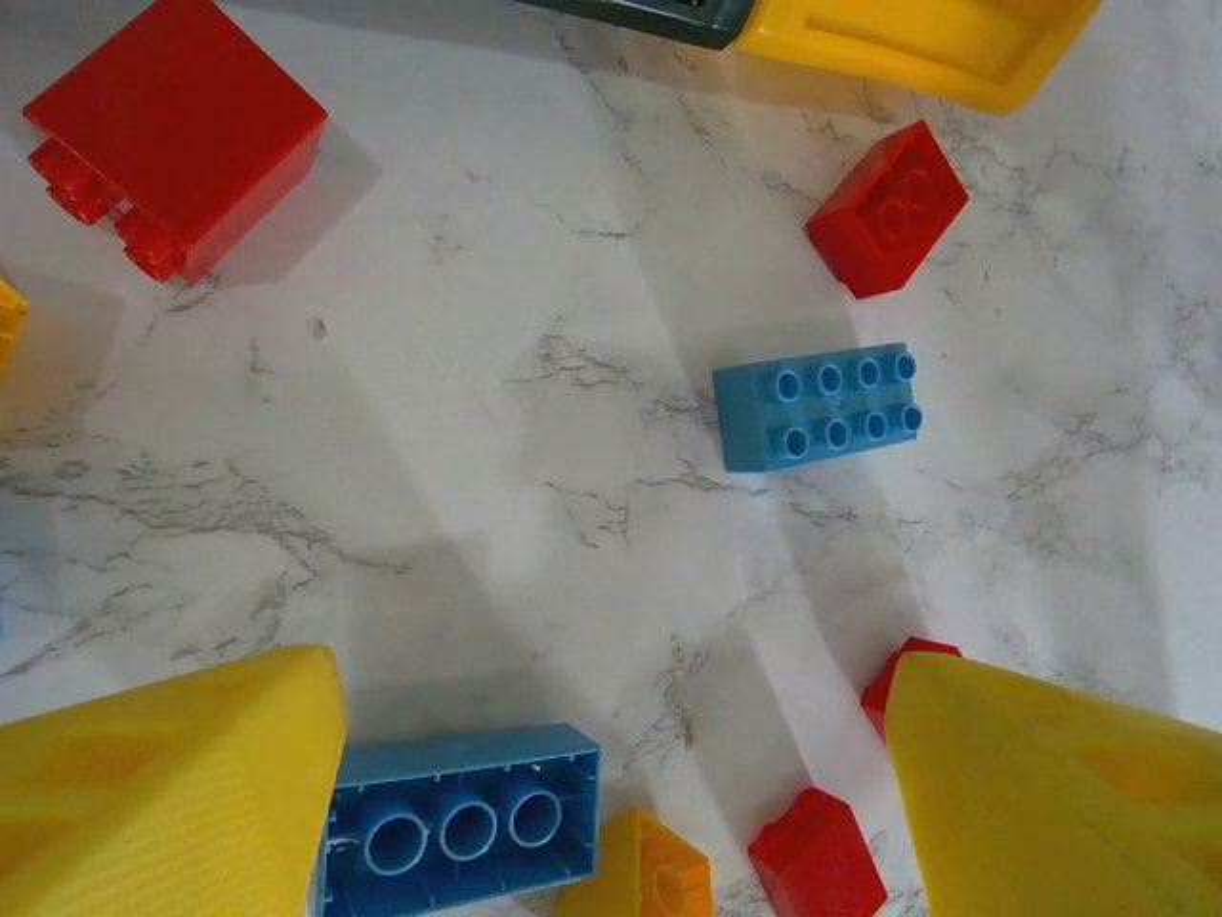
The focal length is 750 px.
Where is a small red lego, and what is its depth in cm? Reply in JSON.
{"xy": [888, 209], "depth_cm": 23.3}
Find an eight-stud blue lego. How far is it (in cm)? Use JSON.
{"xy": [820, 405], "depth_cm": 21.9}
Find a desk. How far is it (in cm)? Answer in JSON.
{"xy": [480, 480], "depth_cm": 19.1}
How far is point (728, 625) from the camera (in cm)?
22.6
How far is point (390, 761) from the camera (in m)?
0.17
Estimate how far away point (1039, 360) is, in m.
0.30
